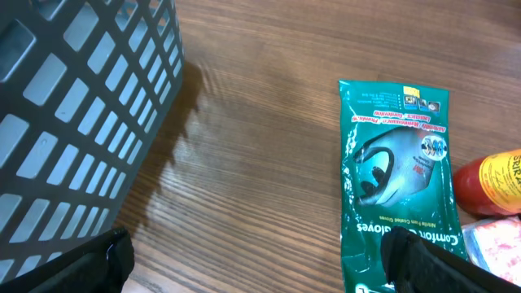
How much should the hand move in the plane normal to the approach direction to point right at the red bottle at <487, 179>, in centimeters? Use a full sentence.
The sideways and vertical offset from the gripper's axis to the red bottle at <487, 179> is 22.7 cm to the right and 7.2 cm down.

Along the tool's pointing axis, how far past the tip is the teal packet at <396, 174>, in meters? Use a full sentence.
The fingertips would come level with the teal packet at <396, 174> after a forward move of 0.184 m.

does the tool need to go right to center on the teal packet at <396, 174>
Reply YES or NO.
YES

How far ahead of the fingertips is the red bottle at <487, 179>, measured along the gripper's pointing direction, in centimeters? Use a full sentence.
The along-axis distance from the fingertips to the red bottle at <487, 179> works out to 15.1 cm.

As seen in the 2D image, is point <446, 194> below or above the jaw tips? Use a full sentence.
Point <446, 194> appears above the jaw tips in the 2D image.

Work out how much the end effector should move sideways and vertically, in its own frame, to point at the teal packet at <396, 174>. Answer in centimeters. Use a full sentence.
To line the gripper up with the teal packet at <396, 174> in its own frame, it should move 15.4 cm to the right and 8.7 cm down.

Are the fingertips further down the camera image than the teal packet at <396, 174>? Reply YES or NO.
YES.

